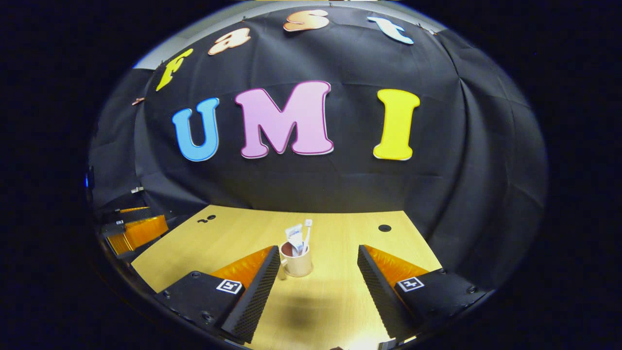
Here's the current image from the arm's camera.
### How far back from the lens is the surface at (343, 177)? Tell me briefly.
About 59.0 cm from the camera.

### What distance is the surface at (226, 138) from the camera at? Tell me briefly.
54.9 cm or so.

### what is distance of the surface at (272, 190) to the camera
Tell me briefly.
About 65.9 cm from the camera.

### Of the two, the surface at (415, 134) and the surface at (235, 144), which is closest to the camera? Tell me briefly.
That would be the surface at (415, 134).

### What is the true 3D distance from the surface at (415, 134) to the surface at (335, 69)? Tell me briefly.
Straight line: 40.0 cm.

